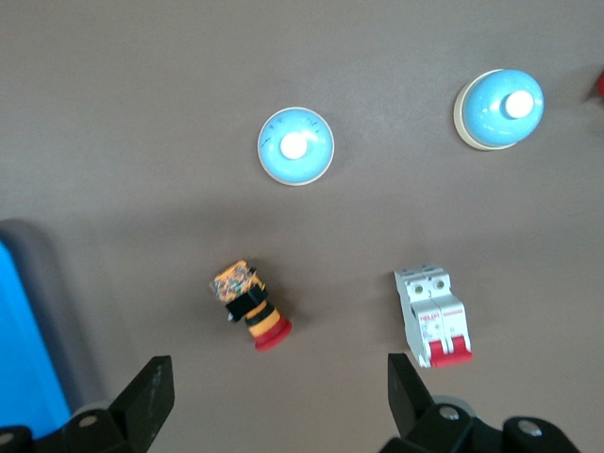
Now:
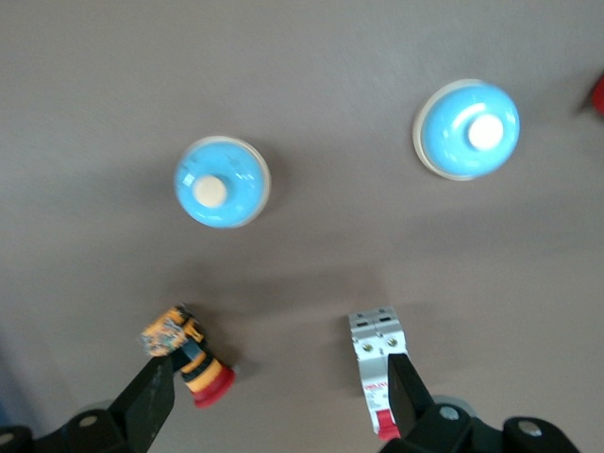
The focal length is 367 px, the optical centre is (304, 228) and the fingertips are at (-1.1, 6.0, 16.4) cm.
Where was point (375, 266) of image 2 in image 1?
[419, 226]
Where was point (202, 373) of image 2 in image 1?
[264, 318]
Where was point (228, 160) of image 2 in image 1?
[308, 122]
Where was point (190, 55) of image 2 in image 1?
[274, 41]
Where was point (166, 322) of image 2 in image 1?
[237, 268]
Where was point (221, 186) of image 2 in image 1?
[303, 142]
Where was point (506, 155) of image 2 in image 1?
[532, 127]
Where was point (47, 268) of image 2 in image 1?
[128, 223]
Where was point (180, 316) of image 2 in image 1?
[248, 266]
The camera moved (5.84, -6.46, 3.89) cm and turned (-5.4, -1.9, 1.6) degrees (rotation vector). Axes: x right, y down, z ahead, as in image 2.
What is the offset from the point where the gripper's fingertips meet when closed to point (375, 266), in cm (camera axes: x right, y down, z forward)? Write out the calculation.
Same point in image 1: (419, 226)
Lens distortion: small
With the camera's turn undone = (419, 226) rotated by (5.4, 1.9, -1.6) degrees = (433, 188)
Parallax in y = 188 - 266 = -78 px
Pixels from centre = 188 - 228 = -40 px
Depth = (focal length * move down - pixels from centre * move ahead) / parallax = (367 * (-6.46) - (-40) * 3.89) / (-78) = (-2370.82 - (-155.6)) / (-78) = -2215.22 / (-78) = 28.4 cm
Right of the camera = (x - centre x) * depth / focal length = (375 - 304) * 28.4 / 367 = 5.5 cm
Down from the camera = (y - centre y) * depth / focal length = (266 - 228) * 28.4 / 367 = 2.9 cm
Offset = (right, down, depth) - fingertips = (5.5, 2.9, 28.4) - (-1.1, 6.0, 16.4) = (6.6, -3.1, 12.0) cm
Between the fingers? no
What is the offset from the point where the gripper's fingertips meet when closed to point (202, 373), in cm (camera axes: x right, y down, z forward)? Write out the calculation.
Same point in image 1: (264, 318)
Lens distortion: small
With the camera's turn undone = (264, 318) rotated by (5.4, 1.9, -1.6) degrees = (279, 283)
Parallax in y = 283 - 373 = -90 px
Pixels from centre = 283 - 228 = 55 px
Depth = (focal length * move down - pixels from centre * move ahead) / parallax = (367 * (-6.46) - 55 * 3.89) / (-90) = (-2370.82 - 213.95) / (-90) = -2584.77 / (-90) = 28.7 cm
Right of the camera ≈ -8.0 cm
Down from the camera ≈ 11.5 cm
Offset = (right, down, depth) - fingertips = (-8.0, 11.5, 28.7) - (-1.1, 6.0, 16.4) = (-6.9, 5.5, 12.3) cm
Between the fingers? no
